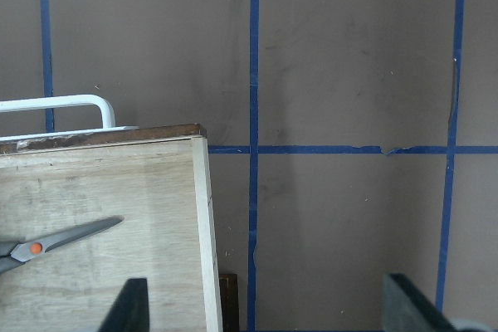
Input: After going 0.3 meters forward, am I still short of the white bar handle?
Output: No
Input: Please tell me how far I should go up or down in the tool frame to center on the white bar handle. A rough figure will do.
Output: Around 0.08 meters up, I think.
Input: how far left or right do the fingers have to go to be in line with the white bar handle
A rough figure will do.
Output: From here, 0.15 meters to the left.
